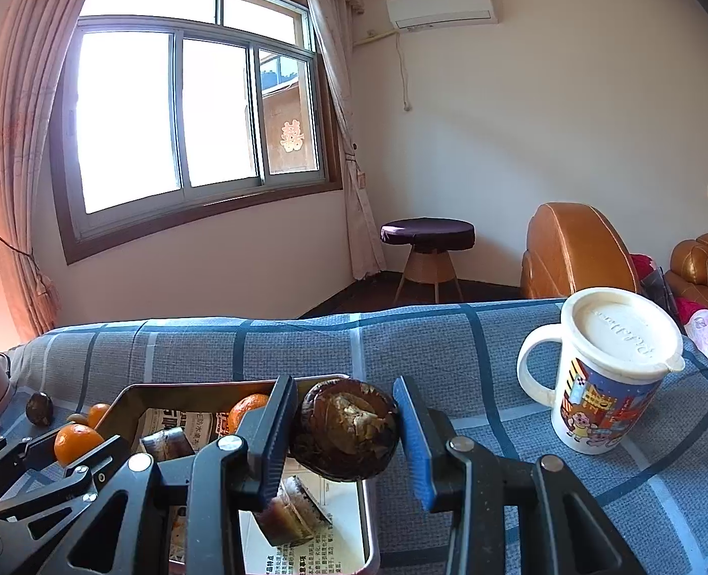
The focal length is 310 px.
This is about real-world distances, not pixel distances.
The distance of pixel (x=207, y=204) from pixel (x=421, y=473) is about 1.51 m.
Relative to the camera, pixel (x=421, y=473) sits at a depth of 0.07 m.
Looking at pixel (x=250, y=224) and pixel (x=143, y=80), what sits nearer the lens is pixel (x=143, y=80).
Measured from the camera, pixel (x=523, y=350) is 0.20 m away.
Looking at pixel (x=207, y=204) and pixel (x=388, y=304), the camera sits closer to pixel (x=207, y=204).
The camera depth at pixel (x=224, y=290) is 1.45 m.
